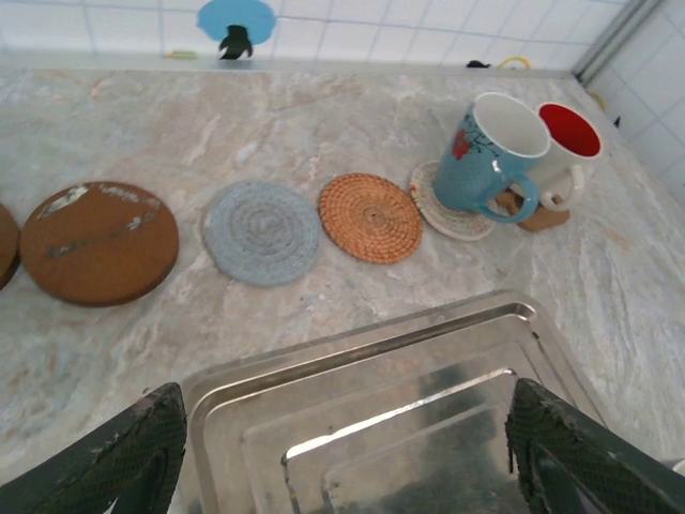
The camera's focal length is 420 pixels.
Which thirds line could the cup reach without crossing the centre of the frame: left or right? Right.
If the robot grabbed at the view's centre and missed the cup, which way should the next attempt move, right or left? Right.
